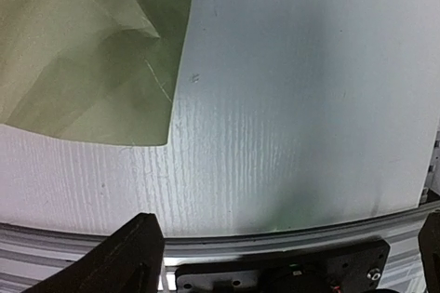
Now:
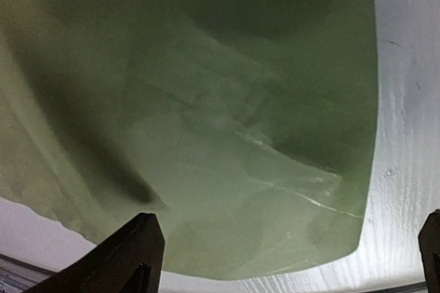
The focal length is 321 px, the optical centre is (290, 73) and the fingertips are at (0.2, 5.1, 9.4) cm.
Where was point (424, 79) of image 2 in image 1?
[219, 11]
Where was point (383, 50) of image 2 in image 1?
out of view
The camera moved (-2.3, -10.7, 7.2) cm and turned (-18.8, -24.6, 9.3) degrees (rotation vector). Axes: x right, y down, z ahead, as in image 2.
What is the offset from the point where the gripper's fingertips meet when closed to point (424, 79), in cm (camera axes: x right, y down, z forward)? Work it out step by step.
In image 1: (219, 11)
Lens distortion: small
Corrected for the turn = (219, 11) rotated by (18.8, 24.6, -9.3) degrees = (340, -108)
Disparity in y = -108 − 79 = -187 px
Pixels from centre = -108 − 73 = -181 px
Depth = (focal length × move down − pixels from centre × move ahead) ÷ disparity = (321 × (-10.7) − (-181) × 7.2) ÷ (-187) = (-3434.7 − (-1303.2)) ÷ (-187) = -2131.5 ÷ (-187) = 11.4 cm
Right of the camera ≈ 5.0 cm
Down from the camera ≈ 0.2 cm
Offset = (right, down, depth) − fingertips = (5.0, 0.2, 11.4) − (0.2, 5.1, 9.4) = (4.8, -4.9, 2.0) cm
Between the fingers? no
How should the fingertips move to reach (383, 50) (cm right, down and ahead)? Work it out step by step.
In image 1: out of view, so can't triangulate
Depth ≈ 10.7 cm
Right of the camera = (x − centre x) × depth ÷ focal length = (383 − 290) × 10.7 ÷ 321 = 3.1 cm
Down from the camera = (y − centre y) × depth ÷ focal length = (50 − 73) × 10.7 ÷ 321 = -0.8 cm
Offset = (right, down, depth) − fingertips = (3.1, -0.8, 10.7) − (0.2, 5.1, 9.4) = (2.9, -5.9, 1.3) cm
Between the fingers? no
